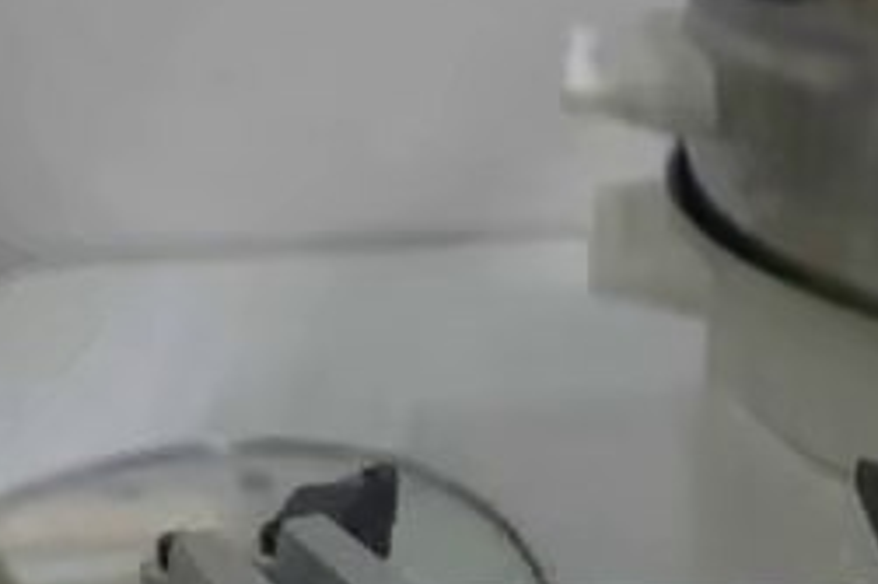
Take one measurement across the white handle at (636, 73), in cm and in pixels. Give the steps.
True span ≈ 4.4 cm
Endpoints: (564, 73), (708, 73)
Span in the image = 708 − 564 = 144 px
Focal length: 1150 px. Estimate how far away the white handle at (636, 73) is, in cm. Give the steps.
Depth = focal length × true span / span in the image = 1150 × 4.4 / 144 = 35.1 cm
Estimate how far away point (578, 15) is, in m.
0.685
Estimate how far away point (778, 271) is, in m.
0.311
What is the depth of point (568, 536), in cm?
44.9
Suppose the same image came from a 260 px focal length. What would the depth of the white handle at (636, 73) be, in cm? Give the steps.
Depth = focal length × true span / span in the image = 260 × 4.4 / 144 = 7.9 cm
